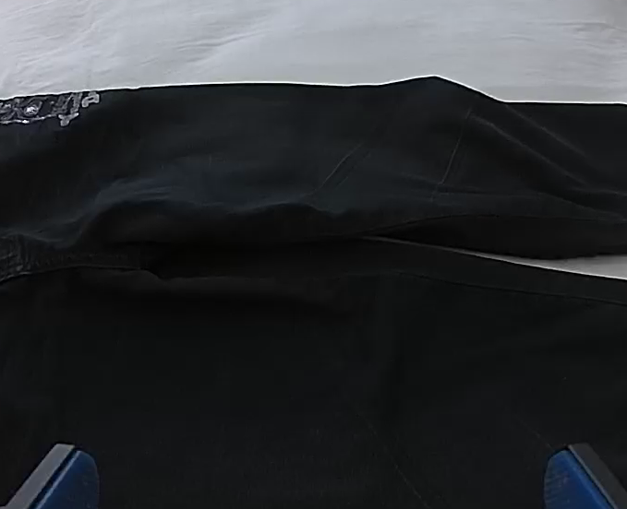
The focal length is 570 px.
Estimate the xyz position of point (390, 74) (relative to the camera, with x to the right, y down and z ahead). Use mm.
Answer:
(77, -184, 555)

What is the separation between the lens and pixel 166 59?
57.3cm

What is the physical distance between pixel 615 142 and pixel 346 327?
358mm

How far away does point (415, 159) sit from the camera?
430 mm

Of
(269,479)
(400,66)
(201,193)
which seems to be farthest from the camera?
(400,66)

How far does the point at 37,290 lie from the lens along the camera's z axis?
33.3 centimetres

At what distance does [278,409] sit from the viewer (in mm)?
290

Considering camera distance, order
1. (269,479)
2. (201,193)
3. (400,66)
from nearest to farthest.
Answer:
(269,479), (201,193), (400,66)

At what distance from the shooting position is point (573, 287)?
0.36 meters

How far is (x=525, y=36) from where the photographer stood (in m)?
0.64

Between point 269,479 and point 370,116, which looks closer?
point 269,479

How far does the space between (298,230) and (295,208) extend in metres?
0.01

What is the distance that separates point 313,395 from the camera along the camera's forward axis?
0.968 ft

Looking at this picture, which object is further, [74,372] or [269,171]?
[269,171]

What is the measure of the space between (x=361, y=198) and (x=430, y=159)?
87 mm

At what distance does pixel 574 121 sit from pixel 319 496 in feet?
1.43

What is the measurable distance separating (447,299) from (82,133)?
12.12 inches

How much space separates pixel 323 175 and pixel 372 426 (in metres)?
0.19

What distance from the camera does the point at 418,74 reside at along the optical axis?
0.56 metres

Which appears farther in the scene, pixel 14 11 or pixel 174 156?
pixel 14 11

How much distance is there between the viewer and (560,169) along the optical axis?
446mm

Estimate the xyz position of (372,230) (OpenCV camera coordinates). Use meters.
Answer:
(0.038, -0.015, 0.361)

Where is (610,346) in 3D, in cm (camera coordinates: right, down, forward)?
(19.1, 5.7, 32.7)
